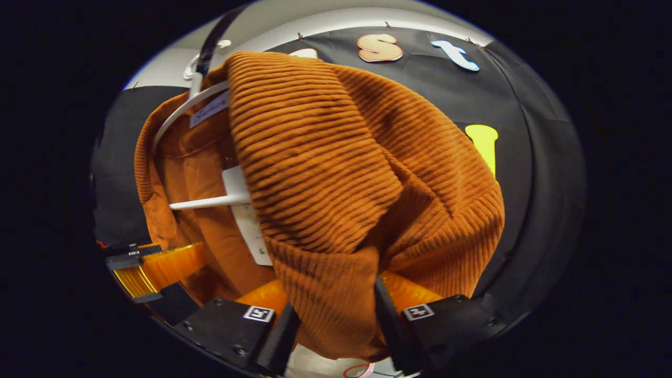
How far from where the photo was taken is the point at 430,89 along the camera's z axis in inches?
16.76

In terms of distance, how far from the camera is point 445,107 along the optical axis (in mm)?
426

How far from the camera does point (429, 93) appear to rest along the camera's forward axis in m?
0.432

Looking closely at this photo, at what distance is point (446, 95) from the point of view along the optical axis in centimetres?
41.2

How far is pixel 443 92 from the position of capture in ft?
1.350

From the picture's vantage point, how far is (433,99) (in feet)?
1.419
